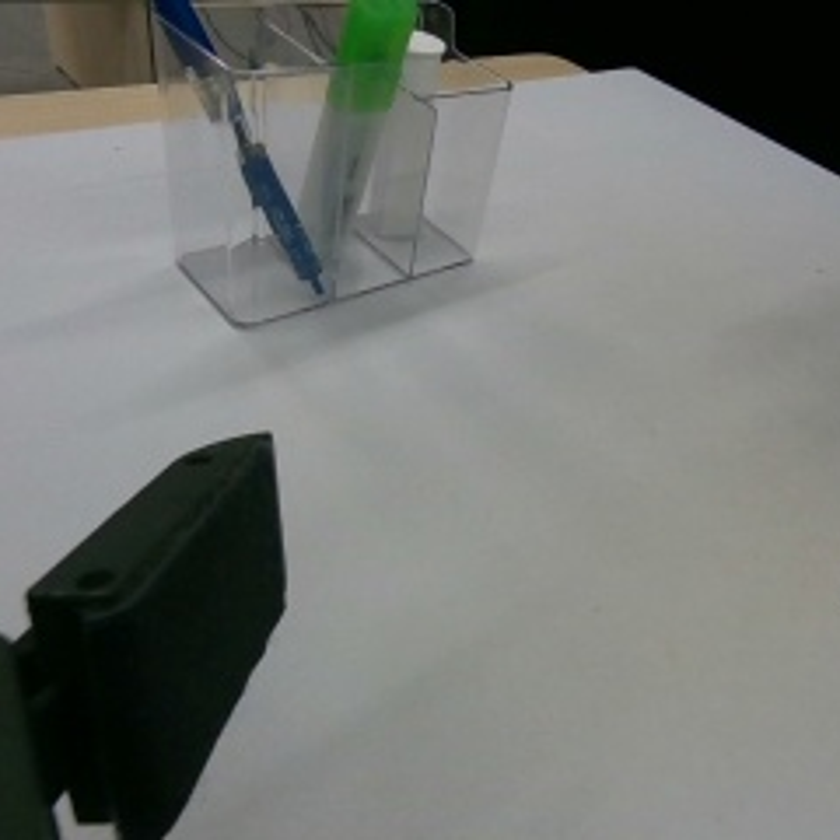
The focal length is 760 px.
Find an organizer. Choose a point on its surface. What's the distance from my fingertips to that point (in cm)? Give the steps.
Where the fingertips would meet: pixel (576, 470), depth ≈ 11.4 cm
Organizer: pixel (390, 229), depth ≈ 32.0 cm
Ahead = object depth − fingertip depth = 32.0 − 11.4 = 20.6 cm
Right of the fingertips ≈ -6.1 cm
Down from the fingertips ≈ -8.8 cm
Total distance = √(ahead² + right² + down²) = √(20.6² + (-6.1)² + (-8.8)²) = 23.2 cm
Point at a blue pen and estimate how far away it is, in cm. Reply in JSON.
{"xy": [194, 43], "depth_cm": 24.9}
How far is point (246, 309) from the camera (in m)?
0.299
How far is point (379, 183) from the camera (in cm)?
29.9
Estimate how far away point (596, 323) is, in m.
0.360
